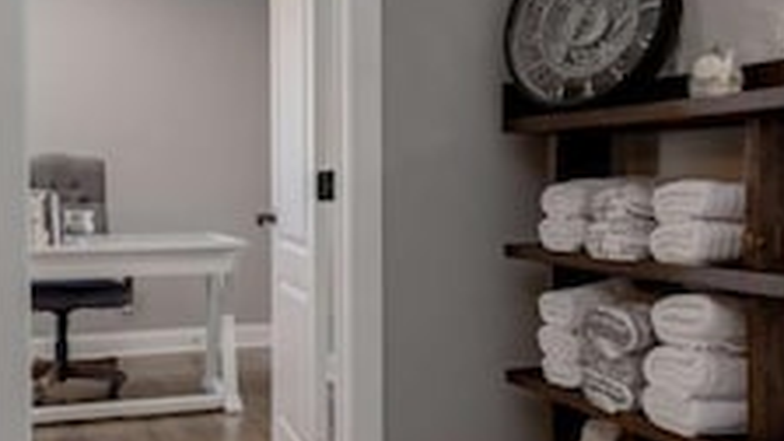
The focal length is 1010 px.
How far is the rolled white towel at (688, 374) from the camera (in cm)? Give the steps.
Endpoints: (642, 366), (747, 377)
Real size: about 21.4 cm
Size in pixels = sqrt((747 - 642)^2 + (377 - 366)^2) = 106 px
Depth = focal length * real size / size in pixels = 1010 * 21.4 / 106 = 203.9 cm
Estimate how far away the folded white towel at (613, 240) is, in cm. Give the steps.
Endpoints: (584, 237), (649, 243)
Real size: about 15.0 cm
Size in pixels = sqrt((649 - 584)^2 + (243 - 237)^2) = 65 px
Depth = focal length * real size / size in pixels = 1010 * 15.0 / 65 = 233.1 cm
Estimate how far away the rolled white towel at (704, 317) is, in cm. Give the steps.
Endpoints: (650, 317), (746, 323)
Real size: about 19.7 cm
Size in pixels = sqrt((746 - 650)^2 + (323 - 317)^2) = 96 px
Depth = focal length * real size / size in pixels = 1010 * 19.7 / 96 = 207.3 cm
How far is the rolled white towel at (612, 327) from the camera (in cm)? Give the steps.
Endpoints: (578, 327), (653, 327)
Real size: about 17.2 cm
Size in pixels = 653 - 578 = 75 px
Depth = focal length * real size / size in pixels = 1010 * 17.2 / 75 = 231.6 cm
